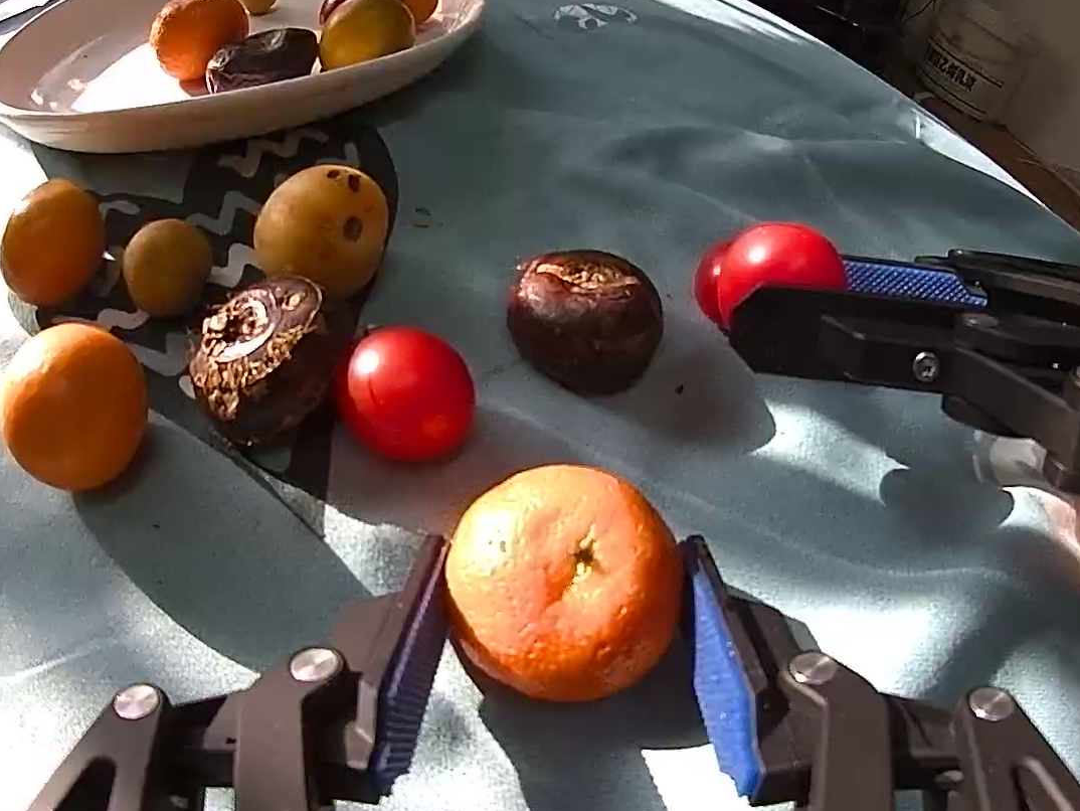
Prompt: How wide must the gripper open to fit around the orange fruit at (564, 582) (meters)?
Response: Looks like 0.041m.

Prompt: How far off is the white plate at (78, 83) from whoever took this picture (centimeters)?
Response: Maybe 20.5cm.

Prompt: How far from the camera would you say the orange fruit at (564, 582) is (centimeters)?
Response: Around 9.9cm.

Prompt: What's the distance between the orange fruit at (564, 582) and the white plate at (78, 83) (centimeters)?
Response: Approximately 31.8cm.

